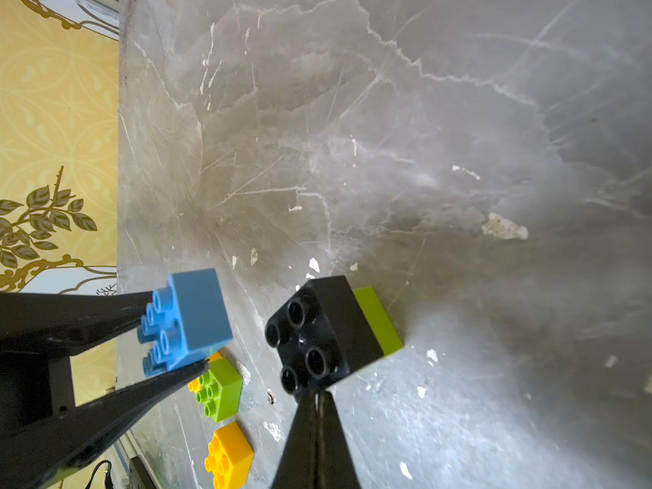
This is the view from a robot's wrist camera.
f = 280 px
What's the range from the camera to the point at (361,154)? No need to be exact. The camera is 16 centimetres from the point at (361,154).
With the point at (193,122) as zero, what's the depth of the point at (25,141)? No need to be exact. The point at (25,141) is farther by 16 centimetres.
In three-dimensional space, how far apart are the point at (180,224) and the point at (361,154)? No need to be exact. Around 25 centimetres.
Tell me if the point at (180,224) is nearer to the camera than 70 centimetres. Yes
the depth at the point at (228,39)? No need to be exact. The depth is 25 centimetres.
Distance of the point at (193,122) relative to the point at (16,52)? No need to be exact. The distance is about 44 centimetres.
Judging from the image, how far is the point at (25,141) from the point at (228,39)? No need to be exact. Roughly 47 centimetres in a straight line.
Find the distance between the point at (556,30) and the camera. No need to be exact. The depth is 11 centimetres.
